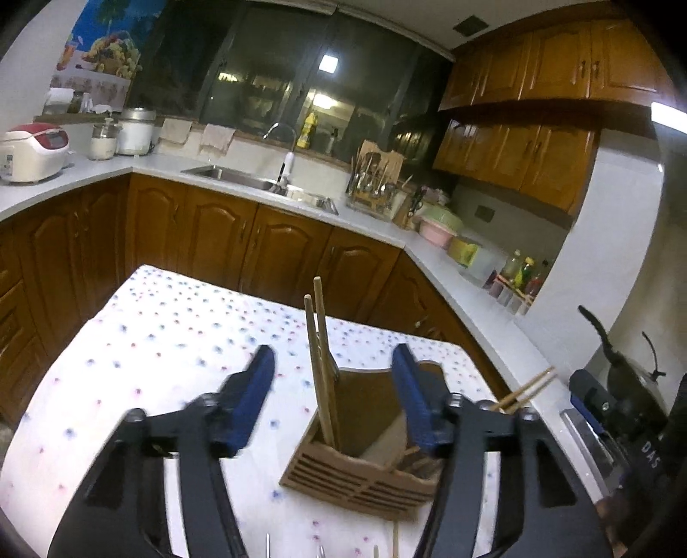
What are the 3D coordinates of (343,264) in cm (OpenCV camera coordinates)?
(6.2, -8.4, 126.7)

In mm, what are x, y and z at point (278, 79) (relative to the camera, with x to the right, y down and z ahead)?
(-352, -1366, 1383)

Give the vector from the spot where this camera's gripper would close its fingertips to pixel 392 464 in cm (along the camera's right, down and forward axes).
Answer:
(4.6, 10.2, 3.0)

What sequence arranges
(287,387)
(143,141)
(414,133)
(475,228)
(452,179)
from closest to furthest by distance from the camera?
(287,387) < (143,141) < (475,228) < (414,133) < (452,179)

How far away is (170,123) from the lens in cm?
126.1

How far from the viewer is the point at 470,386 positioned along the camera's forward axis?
47.6cm

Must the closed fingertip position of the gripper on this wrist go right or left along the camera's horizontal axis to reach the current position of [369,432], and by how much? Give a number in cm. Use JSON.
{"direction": "right", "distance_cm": 3.8}

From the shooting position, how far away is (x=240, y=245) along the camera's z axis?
46.43 inches

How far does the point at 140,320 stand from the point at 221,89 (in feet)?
5.887

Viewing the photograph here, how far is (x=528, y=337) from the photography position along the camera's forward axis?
0.737m

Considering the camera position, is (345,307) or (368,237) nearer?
(368,237)

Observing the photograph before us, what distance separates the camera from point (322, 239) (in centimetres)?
120.1

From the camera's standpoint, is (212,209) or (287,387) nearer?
(287,387)

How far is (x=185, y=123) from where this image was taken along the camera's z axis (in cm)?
128.6

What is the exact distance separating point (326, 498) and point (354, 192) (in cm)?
144.9

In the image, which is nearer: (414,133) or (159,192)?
(159,192)

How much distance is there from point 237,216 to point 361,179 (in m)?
0.721

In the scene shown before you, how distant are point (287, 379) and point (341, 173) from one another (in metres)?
1.443

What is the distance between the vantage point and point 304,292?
1.324 m

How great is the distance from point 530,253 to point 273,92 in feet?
5.955

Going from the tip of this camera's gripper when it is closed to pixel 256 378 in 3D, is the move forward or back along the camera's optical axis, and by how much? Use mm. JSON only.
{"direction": "back", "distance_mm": 40}

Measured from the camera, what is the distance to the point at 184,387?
27.9 centimetres

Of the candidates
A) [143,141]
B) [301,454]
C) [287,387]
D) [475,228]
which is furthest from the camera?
[475,228]

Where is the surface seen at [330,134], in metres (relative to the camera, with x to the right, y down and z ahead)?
(0.001, -0.945, 1.510)

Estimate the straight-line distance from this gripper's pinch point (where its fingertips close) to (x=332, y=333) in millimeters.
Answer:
371

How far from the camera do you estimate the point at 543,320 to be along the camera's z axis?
27.31 inches

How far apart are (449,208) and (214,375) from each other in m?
1.938
